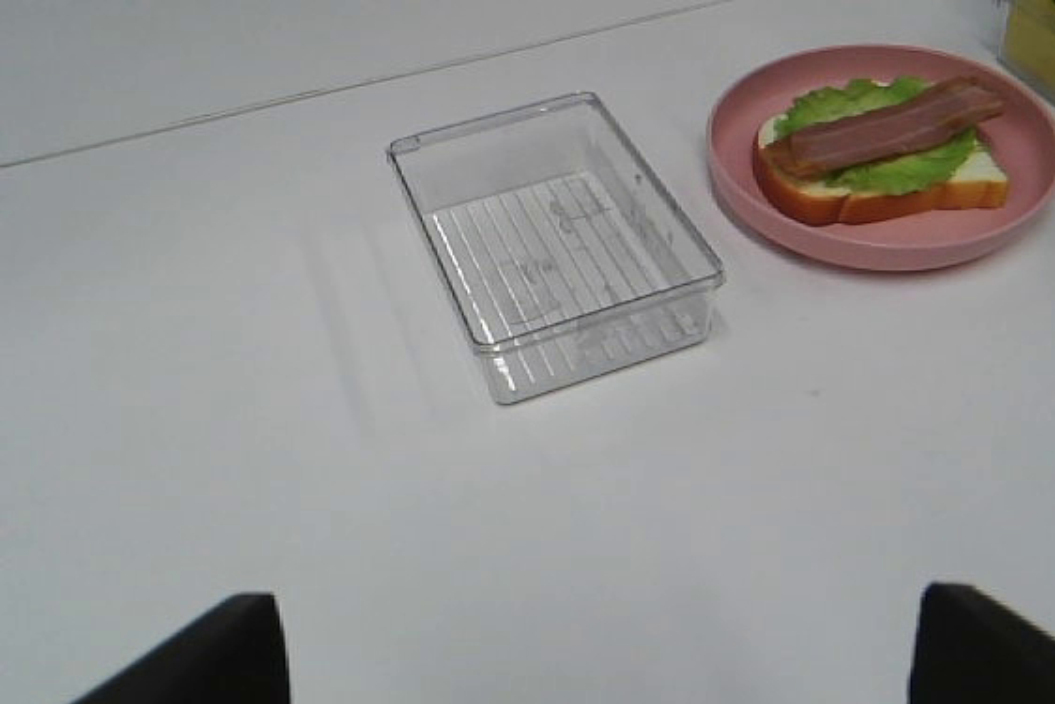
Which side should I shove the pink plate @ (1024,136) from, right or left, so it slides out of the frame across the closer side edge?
Left.
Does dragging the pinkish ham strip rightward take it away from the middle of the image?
Yes.
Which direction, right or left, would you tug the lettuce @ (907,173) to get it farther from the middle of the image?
Right.
